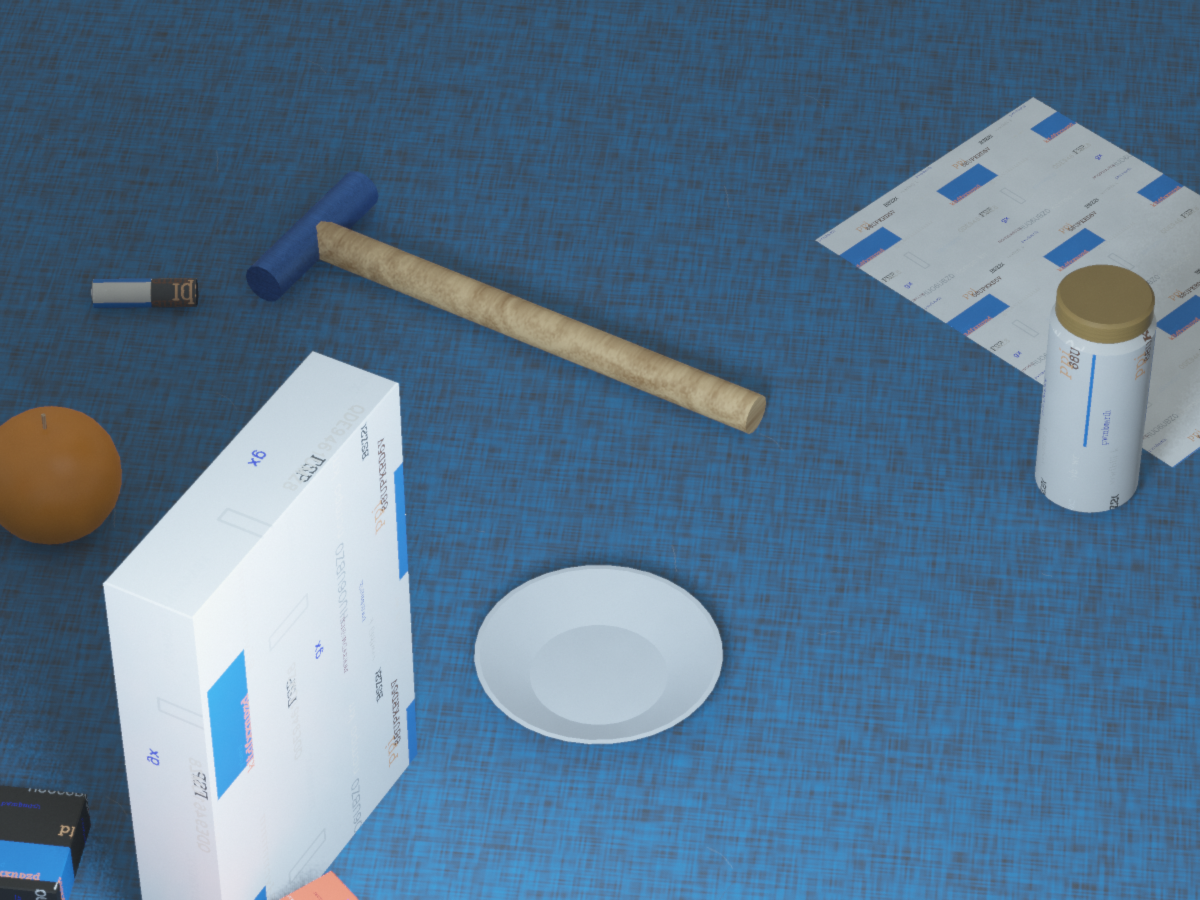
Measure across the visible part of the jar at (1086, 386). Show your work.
Real span ~ 5.9 cm
Edge pixels: (1044, 382), (1147, 394)
Span in the image = sqrt((1147 - 1044)**2 + (394 - 382)**2) = 104 px
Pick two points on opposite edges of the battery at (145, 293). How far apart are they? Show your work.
Real span ~ 6.6 cm
Edge pixels: (91, 293), (197, 293)
Span in the image = 197 - 91 = 106 px
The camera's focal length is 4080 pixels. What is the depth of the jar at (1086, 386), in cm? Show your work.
Distance = focal length * real span / span in the image = 4080 * 5.9 / 104 = 231.5 cm
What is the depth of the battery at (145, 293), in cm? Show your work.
Distance = focal length * real span / span in the image = 4080 * 6.6 / 106 = 254.0 cm
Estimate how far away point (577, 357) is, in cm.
250.9
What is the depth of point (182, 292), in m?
2.553
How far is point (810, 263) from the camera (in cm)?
259.4
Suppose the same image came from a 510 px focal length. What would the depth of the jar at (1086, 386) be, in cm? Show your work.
Distance = focal length * real span / span in the image = 510 * 5.9 / 104 = 28.9 cm
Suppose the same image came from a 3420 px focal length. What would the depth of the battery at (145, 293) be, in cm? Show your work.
Distance = focal length * real span / span in the image = 3420 * 6.6 / 106 = 212.9 cm
